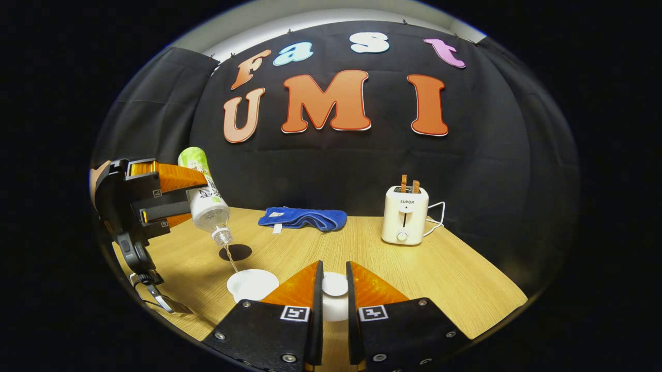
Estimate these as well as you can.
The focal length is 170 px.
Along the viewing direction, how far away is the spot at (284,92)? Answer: 57.2 cm.
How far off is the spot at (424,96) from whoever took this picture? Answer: 42.0 cm.
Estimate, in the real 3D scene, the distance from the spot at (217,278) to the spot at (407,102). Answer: 77.8 cm.
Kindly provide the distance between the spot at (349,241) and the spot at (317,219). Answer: 14.2 cm.
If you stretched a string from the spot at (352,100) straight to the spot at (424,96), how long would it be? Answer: 26.6 cm.
